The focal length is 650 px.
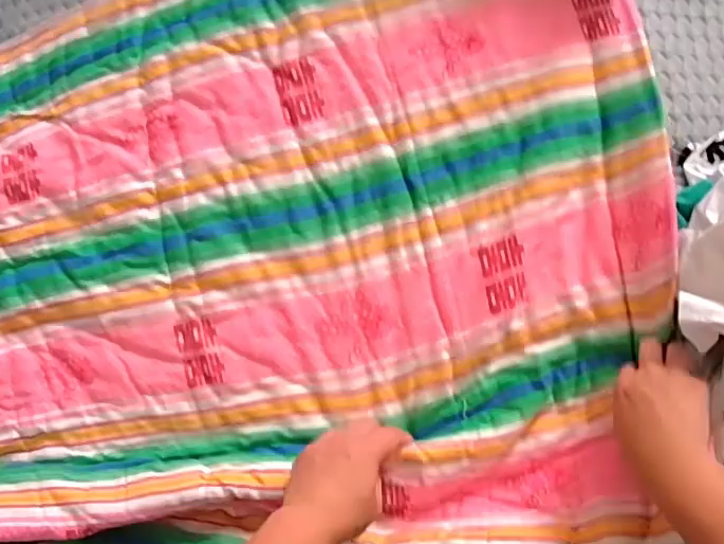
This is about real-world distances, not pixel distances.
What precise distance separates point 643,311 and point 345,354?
273 mm

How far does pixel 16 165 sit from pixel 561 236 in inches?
21.47

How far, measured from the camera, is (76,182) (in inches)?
23.77

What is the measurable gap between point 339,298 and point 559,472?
0.840 ft

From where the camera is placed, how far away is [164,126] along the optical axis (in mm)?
602

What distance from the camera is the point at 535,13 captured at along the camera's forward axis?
58.7cm

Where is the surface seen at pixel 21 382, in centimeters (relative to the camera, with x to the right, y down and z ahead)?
(-35.5, 10.0, 59.9)

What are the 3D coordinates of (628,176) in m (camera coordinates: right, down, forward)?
(0.240, -0.093, 0.560)

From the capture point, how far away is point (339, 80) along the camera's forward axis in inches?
23.22

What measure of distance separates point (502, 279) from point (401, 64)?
0.221 metres

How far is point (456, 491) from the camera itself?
57.9 cm

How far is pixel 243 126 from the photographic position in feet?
1.953

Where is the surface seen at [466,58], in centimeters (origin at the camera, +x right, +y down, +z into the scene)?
(9.3, -20.3, 58.9)

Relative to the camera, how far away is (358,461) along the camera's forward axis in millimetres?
492

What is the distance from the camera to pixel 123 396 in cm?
60.2

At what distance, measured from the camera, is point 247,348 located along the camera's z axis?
1.951 feet
